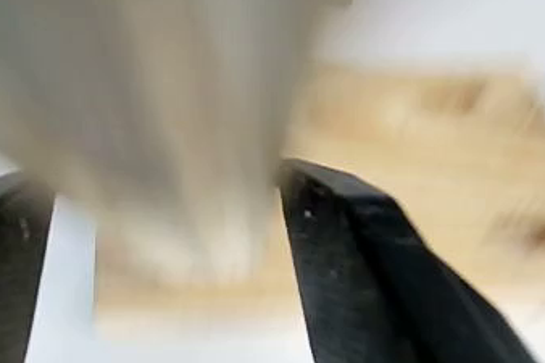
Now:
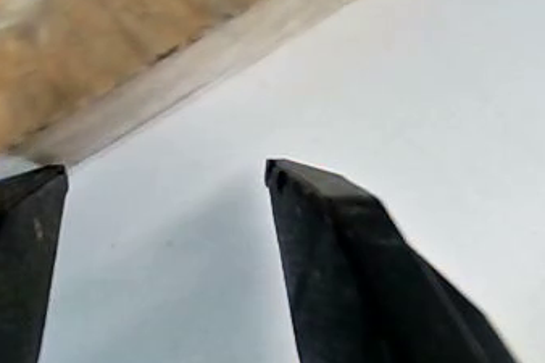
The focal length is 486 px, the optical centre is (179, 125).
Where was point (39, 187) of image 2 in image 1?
on the gripper
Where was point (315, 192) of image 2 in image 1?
on the gripper
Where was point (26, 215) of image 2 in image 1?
on the gripper
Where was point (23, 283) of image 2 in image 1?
on the gripper
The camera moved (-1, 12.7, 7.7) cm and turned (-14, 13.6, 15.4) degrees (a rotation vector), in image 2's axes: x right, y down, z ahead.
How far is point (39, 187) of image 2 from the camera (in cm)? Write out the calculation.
Match in image 1: it moves with the camera, so can't triangulate
Estimated depth: about 8.3 cm
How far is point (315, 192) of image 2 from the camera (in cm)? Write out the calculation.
Match in image 1: it moves with the camera, so can't triangulate
Estimated depth: about 7.7 cm
